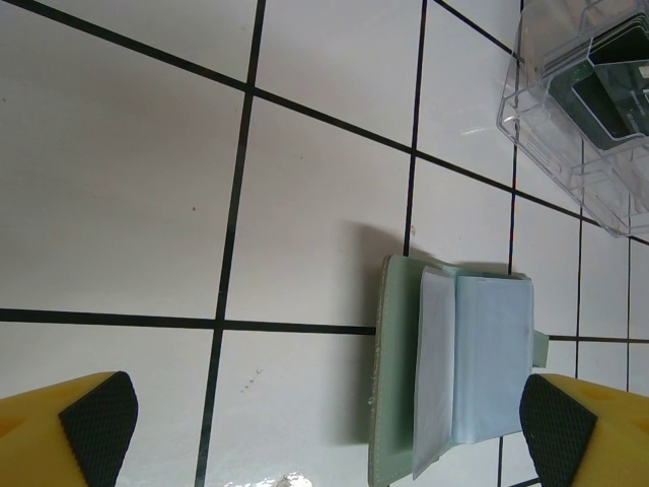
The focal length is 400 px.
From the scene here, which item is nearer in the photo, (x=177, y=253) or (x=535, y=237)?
(x=177, y=253)

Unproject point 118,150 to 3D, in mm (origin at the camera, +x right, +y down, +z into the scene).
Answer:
(-73, -34, 142)

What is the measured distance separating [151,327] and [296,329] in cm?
6.1

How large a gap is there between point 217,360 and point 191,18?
5.38 inches

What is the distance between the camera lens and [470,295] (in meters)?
0.232

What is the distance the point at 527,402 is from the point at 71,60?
0.172 metres

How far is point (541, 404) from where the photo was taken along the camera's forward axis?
8.6 cm

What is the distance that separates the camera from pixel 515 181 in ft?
0.920

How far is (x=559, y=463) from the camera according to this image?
0.080 metres

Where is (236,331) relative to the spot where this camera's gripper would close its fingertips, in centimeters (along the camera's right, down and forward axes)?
(-3.7, 0.1, 7.0)

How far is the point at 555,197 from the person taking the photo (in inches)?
12.25

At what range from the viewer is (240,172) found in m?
0.168

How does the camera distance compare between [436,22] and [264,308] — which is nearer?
[264,308]

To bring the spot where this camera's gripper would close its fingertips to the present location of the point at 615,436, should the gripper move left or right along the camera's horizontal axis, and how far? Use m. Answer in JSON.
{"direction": "right", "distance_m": 0.047}

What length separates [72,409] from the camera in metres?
0.073

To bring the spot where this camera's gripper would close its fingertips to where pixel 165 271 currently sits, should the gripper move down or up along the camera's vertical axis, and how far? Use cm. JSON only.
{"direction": "up", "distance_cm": 2.5}

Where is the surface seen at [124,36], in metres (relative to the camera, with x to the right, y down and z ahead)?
(-0.072, -0.077, 0.145)

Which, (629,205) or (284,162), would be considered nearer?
(284,162)

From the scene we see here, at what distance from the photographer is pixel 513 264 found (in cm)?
27.6

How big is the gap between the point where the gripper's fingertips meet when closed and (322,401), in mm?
99

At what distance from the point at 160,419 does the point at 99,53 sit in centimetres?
13.3

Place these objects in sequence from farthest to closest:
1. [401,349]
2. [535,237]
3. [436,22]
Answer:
[535,237]
[436,22]
[401,349]

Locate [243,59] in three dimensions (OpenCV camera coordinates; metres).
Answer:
(-0.034, -0.080, 0.171)

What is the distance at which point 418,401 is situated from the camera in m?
0.191

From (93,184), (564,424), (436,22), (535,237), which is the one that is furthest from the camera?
(535,237)

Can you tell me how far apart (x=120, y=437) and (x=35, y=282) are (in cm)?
6.8

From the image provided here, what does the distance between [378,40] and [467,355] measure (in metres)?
0.181
